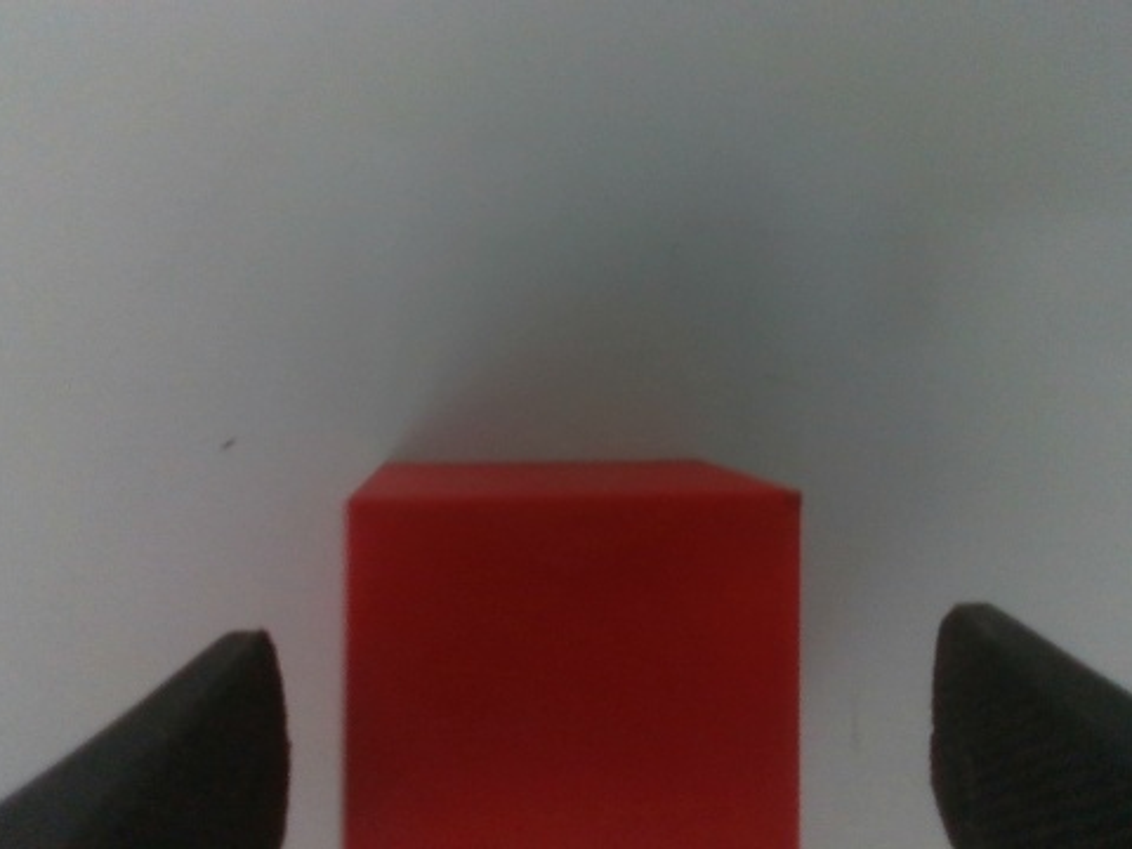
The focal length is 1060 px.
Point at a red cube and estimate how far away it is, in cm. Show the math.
Location: (571, 649)
Opposite edges: (345, 654), (798, 654)
Apparent size = 798 - 345 = 453 px
Physical size ≈ 5.1 cm
Distance from the camera = focal length × physical size / apparent size = 1060 × 5.1 / 453 = 11.9 cm
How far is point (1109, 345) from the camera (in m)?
0.17
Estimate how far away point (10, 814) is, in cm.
7.9
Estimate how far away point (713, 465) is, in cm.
16.9
